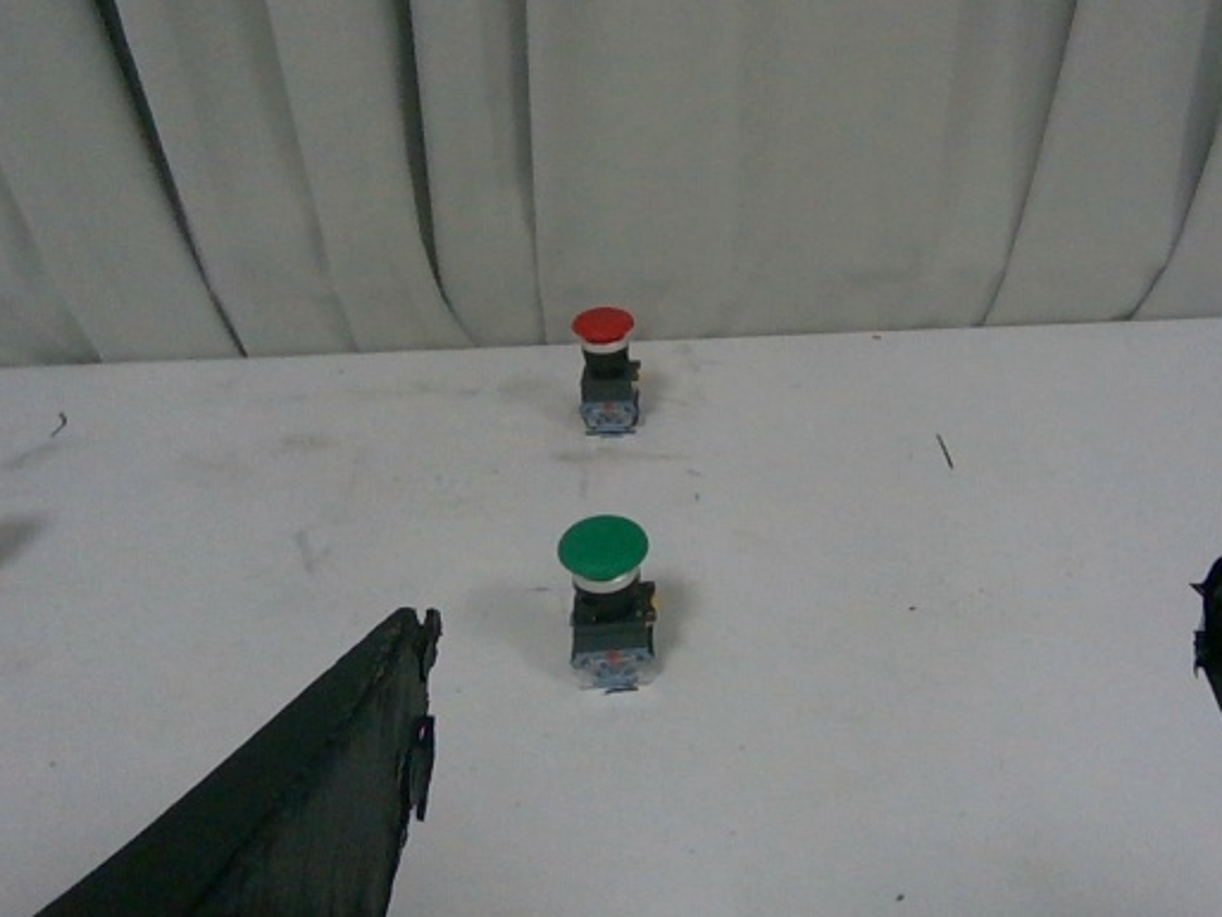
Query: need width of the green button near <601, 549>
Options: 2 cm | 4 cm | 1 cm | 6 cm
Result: 4 cm
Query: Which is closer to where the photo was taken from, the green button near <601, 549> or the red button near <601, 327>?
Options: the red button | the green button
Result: the green button
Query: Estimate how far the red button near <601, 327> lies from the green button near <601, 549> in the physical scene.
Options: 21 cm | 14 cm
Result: 21 cm
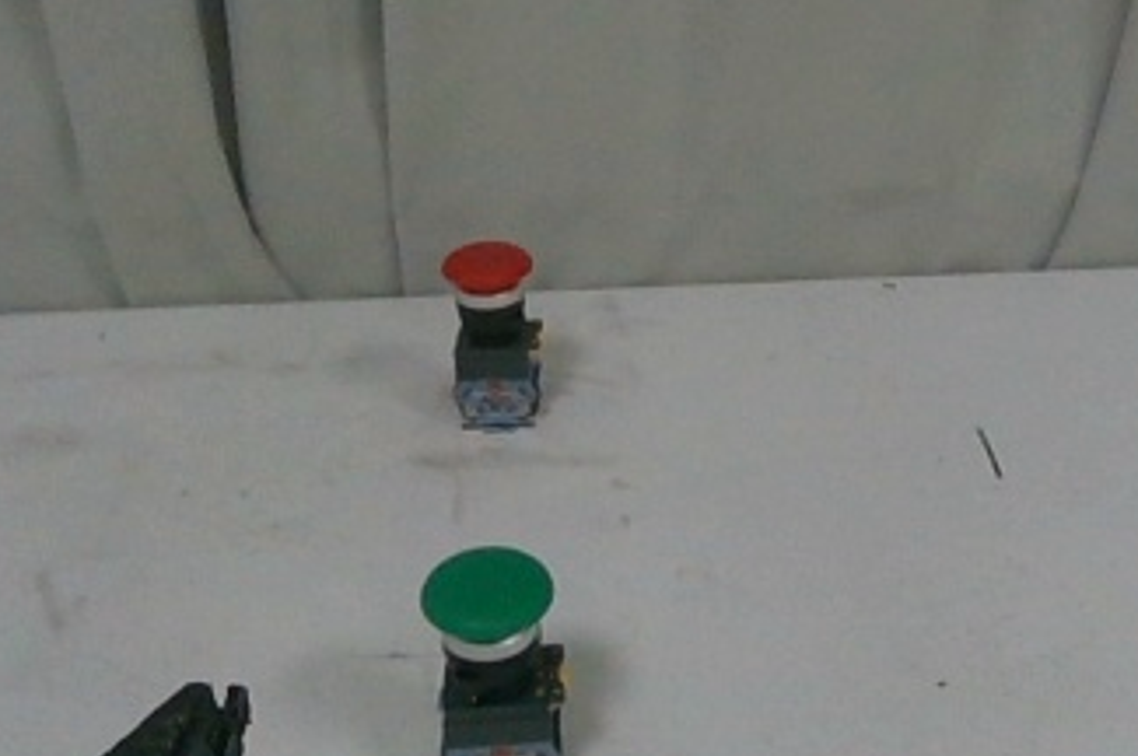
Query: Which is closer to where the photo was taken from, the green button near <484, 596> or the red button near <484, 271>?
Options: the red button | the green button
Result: the green button
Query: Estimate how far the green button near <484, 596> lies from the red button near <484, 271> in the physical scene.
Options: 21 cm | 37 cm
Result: 21 cm
